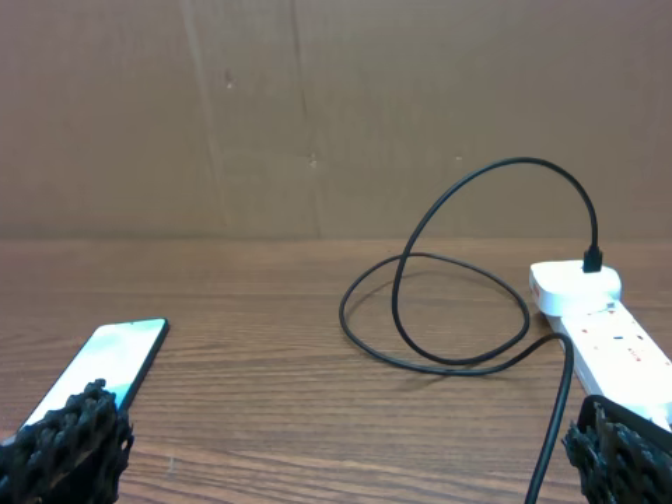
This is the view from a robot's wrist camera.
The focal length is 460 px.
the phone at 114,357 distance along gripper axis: 267 mm.
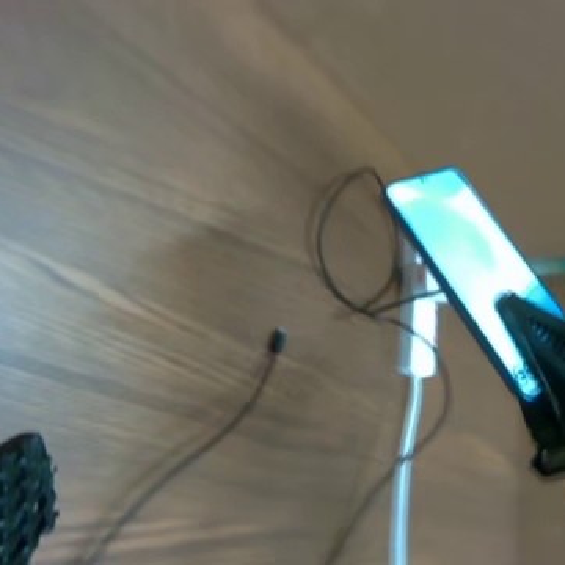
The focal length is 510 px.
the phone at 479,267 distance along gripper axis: 227 mm.
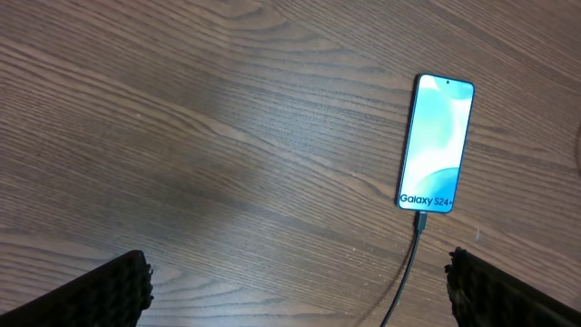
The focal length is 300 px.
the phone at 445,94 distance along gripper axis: 268 mm.
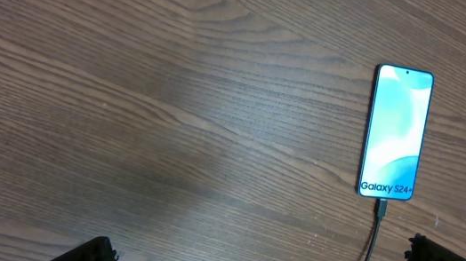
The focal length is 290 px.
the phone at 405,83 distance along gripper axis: 267 mm.
